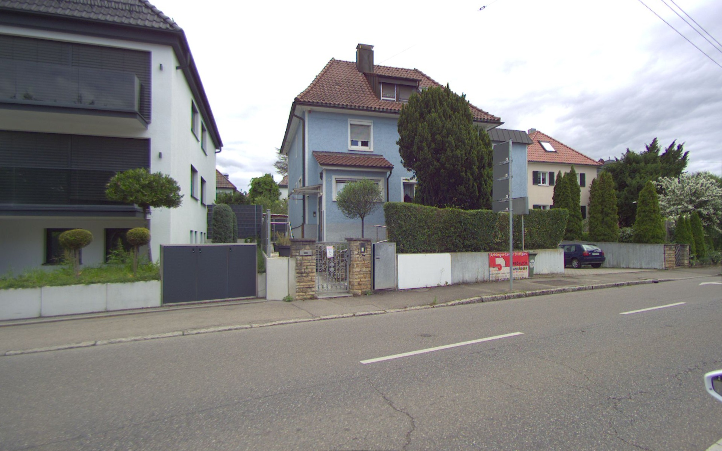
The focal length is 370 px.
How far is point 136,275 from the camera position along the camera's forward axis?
7584 millimetres

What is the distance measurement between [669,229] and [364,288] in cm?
2123

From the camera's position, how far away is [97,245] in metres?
12.0

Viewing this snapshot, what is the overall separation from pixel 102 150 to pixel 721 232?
3244 centimetres

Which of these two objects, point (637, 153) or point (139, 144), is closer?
point (139, 144)

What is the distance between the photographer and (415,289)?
977 cm

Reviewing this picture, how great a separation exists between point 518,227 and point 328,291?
855 cm

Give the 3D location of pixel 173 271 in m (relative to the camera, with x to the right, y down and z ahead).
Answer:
(-4.07, 0.90, 7.93)

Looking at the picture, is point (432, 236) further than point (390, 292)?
Yes

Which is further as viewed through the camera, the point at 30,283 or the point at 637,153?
the point at 637,153

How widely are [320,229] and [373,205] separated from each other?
2676 millimetres

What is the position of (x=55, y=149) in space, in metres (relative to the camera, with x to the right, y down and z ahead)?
(-9.03, -2.21, 10.85)

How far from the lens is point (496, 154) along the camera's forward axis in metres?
11.2

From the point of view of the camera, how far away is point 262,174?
55922 mm

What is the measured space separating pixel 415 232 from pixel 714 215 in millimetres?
23059

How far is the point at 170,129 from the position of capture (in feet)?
39.3

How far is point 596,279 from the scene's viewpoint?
1240 centimetres

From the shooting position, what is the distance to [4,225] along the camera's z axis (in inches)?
446

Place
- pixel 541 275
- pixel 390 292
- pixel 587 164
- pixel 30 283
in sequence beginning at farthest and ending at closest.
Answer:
pixel 587 164 > pixel 541 275 > pixel 390 292 > pixel 30 283

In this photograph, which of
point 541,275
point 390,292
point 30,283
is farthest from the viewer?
point 541,275

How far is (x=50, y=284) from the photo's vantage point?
6903 millimetres

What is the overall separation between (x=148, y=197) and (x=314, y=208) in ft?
30.2

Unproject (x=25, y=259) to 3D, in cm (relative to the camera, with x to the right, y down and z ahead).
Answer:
(-1049, 92, 1148)
